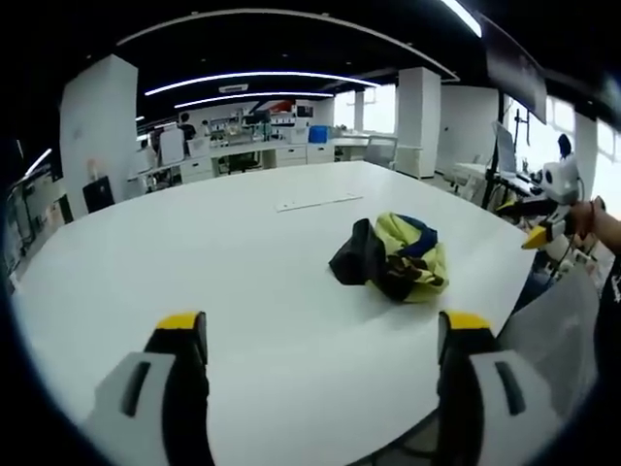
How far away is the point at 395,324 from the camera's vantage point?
0.833ft

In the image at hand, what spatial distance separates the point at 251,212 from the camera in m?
0.588

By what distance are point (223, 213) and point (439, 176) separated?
4.966m

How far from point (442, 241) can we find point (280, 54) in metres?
4.743

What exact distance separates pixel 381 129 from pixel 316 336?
5794 millimetres

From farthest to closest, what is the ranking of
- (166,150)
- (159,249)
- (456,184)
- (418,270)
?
(456,184), (166,150), (159,249), (418,270)

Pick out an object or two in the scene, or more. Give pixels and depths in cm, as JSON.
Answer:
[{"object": "big white table", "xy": [194, 262], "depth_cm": 36.5}, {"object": "thin flat rectangular template", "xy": [318, 202], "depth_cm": 65.6}]

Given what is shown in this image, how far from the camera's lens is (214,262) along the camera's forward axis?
37.1cm

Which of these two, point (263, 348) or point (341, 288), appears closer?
point (263, 348)

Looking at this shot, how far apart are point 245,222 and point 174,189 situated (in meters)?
0.678

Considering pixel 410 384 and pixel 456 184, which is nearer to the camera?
pixel 410 384

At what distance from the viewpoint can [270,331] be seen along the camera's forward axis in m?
0.246

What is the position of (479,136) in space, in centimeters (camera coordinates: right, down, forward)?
(350.0, -203.6, 311.3)

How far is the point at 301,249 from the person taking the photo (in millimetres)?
423

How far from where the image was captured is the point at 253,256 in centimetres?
39.5

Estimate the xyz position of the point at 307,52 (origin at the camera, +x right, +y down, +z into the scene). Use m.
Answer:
(-0.274, -3.777, 3.171)

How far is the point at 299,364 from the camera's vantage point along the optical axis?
0.205 metres

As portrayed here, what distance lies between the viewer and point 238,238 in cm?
45.7
